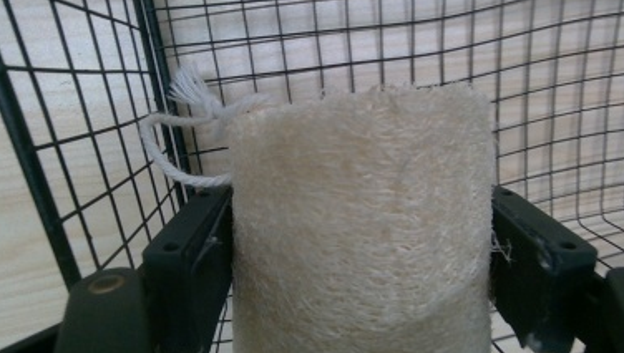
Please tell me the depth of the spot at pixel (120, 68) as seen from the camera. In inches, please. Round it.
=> It's about 5 in away.
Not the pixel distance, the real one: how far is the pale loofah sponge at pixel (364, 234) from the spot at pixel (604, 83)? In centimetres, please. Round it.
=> It's about 16 cm.
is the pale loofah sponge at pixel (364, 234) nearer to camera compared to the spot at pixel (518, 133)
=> Yes
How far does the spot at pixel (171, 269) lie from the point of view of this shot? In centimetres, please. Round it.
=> Looks like 6 cm.
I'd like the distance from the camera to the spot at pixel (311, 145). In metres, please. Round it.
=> 0.07 m from the camera.
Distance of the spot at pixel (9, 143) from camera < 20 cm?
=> Yes
